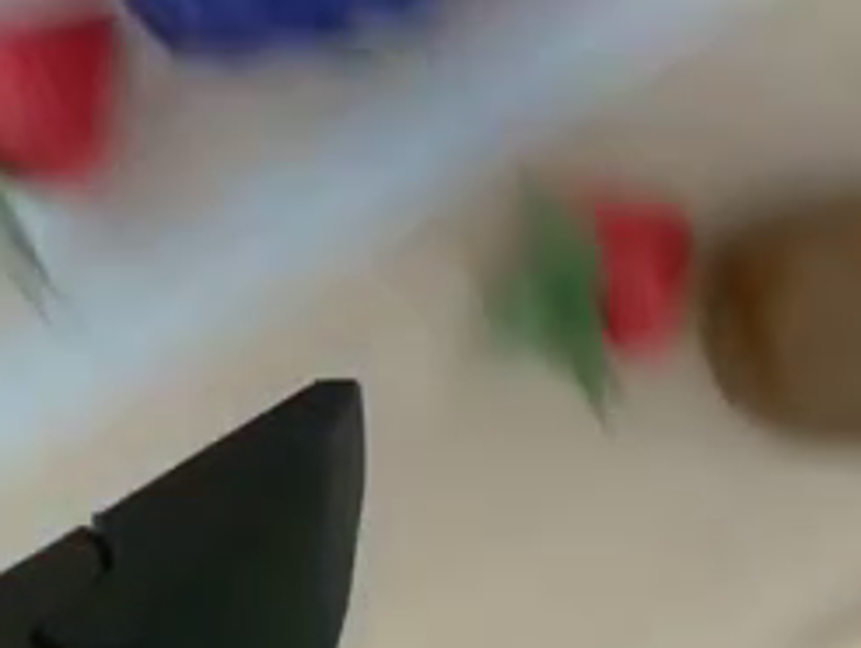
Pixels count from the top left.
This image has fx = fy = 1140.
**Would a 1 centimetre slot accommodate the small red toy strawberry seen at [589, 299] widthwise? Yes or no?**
No.

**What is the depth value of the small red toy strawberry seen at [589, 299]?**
About 19.6 centimetres.

